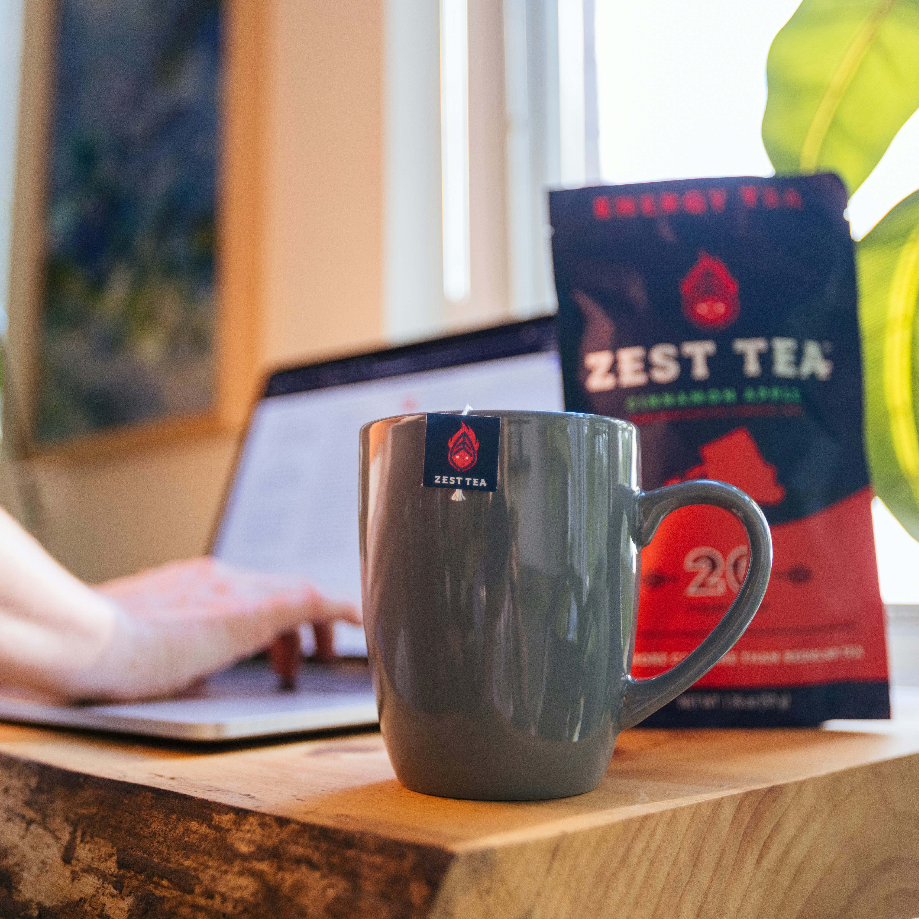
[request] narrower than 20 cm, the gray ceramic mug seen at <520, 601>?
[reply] yes
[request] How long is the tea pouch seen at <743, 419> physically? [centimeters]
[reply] approx. 18.5 cm
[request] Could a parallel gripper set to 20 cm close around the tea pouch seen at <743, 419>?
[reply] yes
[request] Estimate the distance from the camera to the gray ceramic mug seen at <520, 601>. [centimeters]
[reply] approx. 30.9 cm
